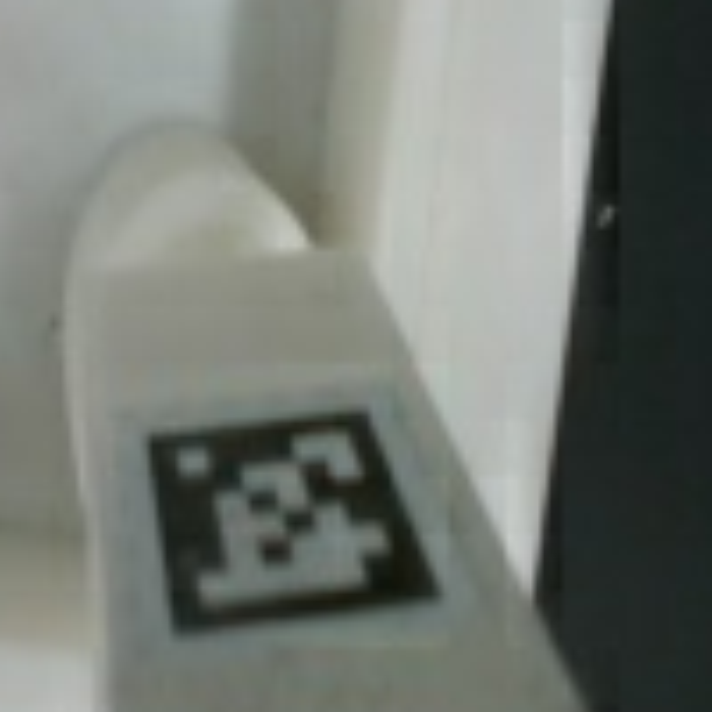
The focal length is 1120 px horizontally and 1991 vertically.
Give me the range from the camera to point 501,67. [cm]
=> 13.9cm
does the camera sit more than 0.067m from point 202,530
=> yes
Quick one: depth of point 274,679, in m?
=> 0.076m
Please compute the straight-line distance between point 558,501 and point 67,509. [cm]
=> 7.8cm
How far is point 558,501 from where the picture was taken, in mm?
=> 183mm
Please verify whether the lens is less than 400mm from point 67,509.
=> yes
